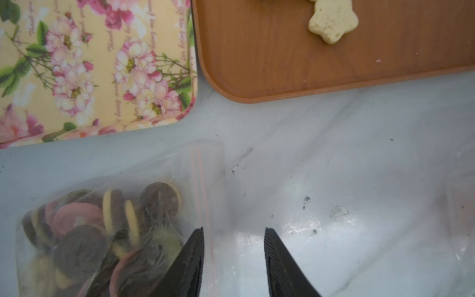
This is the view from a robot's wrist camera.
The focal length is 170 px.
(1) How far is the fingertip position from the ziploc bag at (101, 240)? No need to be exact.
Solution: 0.09 m
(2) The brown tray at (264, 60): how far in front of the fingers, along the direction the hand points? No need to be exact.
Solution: 0.07 m
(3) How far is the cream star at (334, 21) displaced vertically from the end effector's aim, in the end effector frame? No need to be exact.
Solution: up by 0.11 m
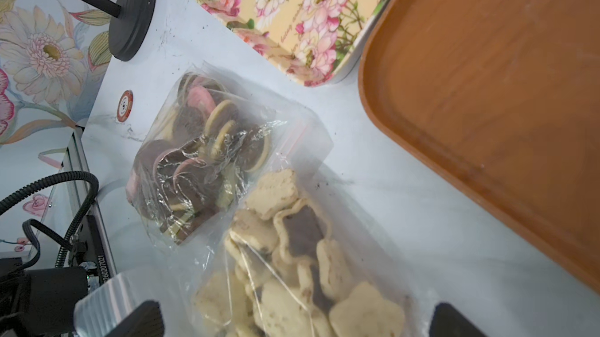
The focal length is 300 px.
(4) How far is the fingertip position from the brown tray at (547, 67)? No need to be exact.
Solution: 0.12 m
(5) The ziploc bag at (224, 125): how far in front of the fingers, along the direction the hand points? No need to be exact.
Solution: 0.12 m
